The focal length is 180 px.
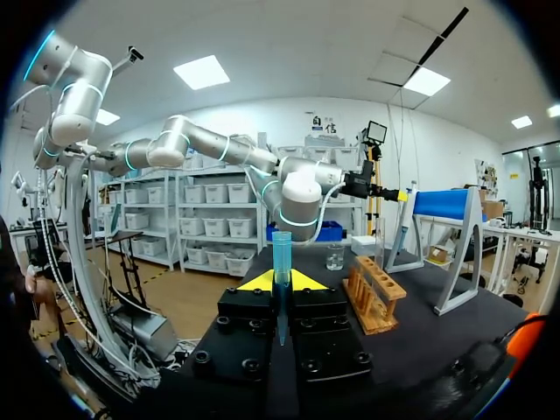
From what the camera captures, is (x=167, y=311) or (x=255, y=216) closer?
(x=167, y=311)

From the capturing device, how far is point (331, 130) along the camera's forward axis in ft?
8.291

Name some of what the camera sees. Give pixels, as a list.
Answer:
- upright blue-tinted test tube (280,249)

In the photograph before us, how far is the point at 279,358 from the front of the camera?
217mm

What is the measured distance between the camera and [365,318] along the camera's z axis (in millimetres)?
285

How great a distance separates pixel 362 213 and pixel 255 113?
2.137 meters

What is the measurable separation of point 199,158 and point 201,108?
127.0 centimetres

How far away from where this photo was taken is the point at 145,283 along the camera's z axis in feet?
5.404

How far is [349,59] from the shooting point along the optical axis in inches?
62.16

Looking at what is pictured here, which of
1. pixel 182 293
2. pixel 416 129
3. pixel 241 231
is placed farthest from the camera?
pixel 416 129

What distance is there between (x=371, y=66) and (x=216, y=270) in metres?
3.235

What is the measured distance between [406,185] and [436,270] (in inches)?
99.06

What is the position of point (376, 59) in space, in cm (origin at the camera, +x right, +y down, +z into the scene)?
(109.2, -171.1, 145.1)

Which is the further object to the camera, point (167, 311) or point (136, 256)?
point (136, 256)

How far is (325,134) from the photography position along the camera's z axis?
2.534 m

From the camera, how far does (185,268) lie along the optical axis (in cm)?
233.6

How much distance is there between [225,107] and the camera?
2.666 metres

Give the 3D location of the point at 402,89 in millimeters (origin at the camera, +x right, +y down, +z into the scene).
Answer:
(1791, -1726, 1937)
